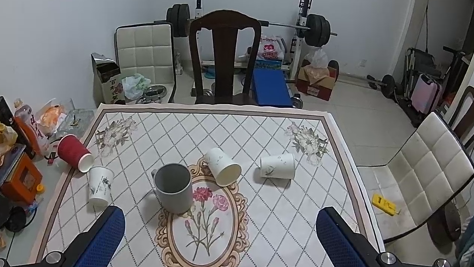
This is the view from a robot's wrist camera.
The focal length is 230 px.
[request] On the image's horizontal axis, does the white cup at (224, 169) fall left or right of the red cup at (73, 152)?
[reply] right
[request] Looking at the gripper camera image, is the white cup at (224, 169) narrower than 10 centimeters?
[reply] yep
